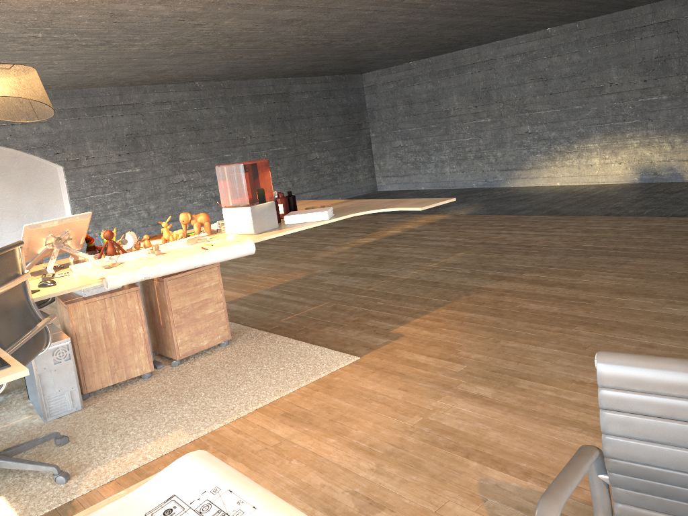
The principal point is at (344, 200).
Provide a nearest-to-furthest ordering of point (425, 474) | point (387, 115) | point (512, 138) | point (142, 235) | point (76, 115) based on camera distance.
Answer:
point (425, 474) → point (76, 115) → point (142, 235) → point (512, 138) → point (387, 115)

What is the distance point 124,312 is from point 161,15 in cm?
284

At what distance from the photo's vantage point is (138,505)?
96 cm

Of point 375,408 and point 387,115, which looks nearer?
point 375,408

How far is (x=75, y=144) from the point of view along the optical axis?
898 cm

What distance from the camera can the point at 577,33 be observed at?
9.37 metres

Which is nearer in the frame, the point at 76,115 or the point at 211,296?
the point at 211,296

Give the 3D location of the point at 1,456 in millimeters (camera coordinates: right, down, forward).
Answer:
(-1468, 1098, 2543)

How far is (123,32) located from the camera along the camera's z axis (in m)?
5.61

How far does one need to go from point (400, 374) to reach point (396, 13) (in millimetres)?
4549

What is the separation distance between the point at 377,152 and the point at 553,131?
4197mm

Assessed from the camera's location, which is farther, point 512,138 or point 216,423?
point 512,138

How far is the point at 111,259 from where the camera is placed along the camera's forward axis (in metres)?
3.27

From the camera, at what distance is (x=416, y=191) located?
1216 cm

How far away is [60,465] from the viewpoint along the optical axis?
2638mm

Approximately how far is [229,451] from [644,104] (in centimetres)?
838

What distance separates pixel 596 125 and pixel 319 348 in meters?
7.40

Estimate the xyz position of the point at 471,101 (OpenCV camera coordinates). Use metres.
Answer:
(2.38, -1.84, 11.04)

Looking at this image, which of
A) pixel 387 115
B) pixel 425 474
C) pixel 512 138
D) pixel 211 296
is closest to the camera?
pixel 425 474

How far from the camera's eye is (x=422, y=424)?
101 inches

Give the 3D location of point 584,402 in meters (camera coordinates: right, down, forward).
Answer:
(1.04, 0.87, 2.56)

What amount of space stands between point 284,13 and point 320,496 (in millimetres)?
4633

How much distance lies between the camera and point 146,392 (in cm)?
333
